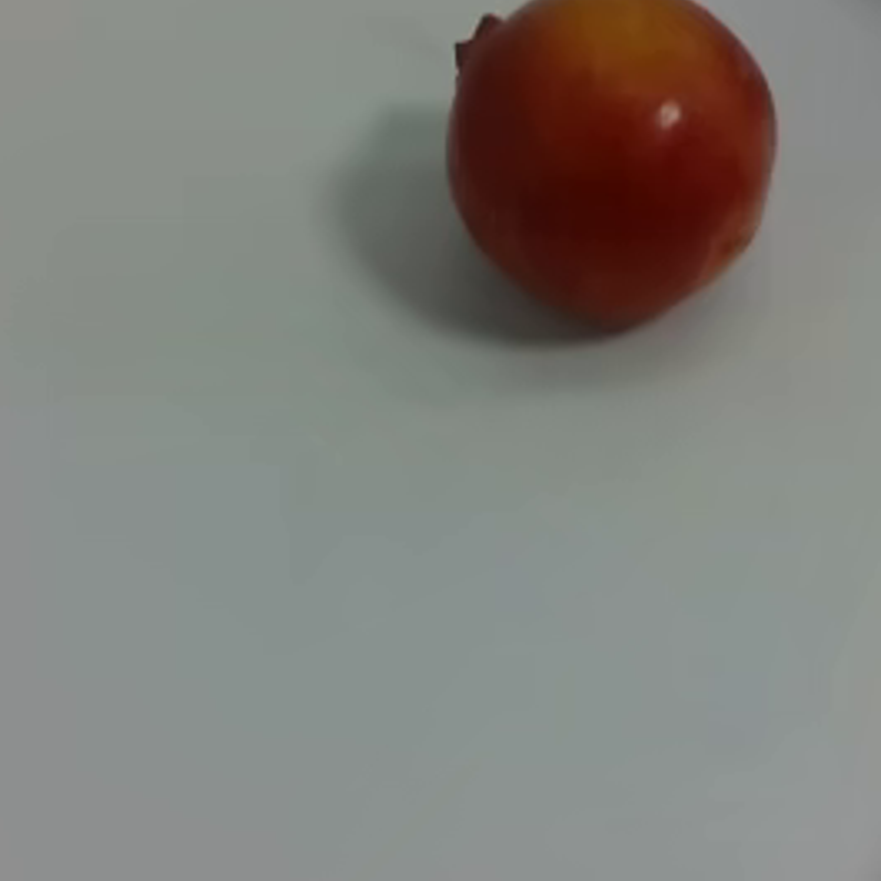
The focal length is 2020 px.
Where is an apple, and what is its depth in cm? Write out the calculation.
Pixel: (613, 151)
Edge pixels: (460, 221), (761, 71)
Apparent span = √((761 - 460)² + (221 - 71)²) = 336 px
Actual span ≈ 7.4 cm
Depth = focal length · actual span / apparent span = 2020 · 7.4 / 336 = 44.5 cm
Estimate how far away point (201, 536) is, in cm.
42.5
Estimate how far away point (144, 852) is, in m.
0.377
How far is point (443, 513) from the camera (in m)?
0.429
